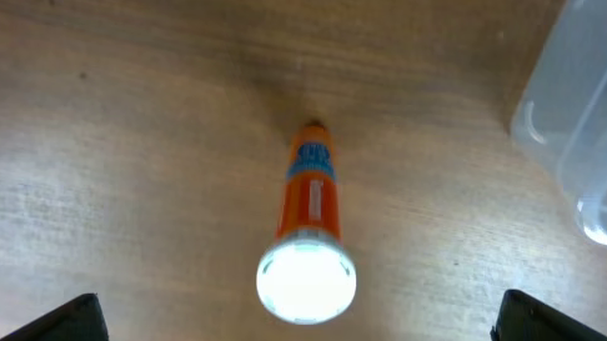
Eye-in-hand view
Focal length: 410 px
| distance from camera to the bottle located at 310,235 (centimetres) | 13.9 |
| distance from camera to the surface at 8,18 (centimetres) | 24.1 |
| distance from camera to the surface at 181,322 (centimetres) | 33.0 |
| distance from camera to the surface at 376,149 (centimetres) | 26.3 |
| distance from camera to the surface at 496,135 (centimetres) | 25.5 |
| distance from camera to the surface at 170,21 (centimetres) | 23.7 |
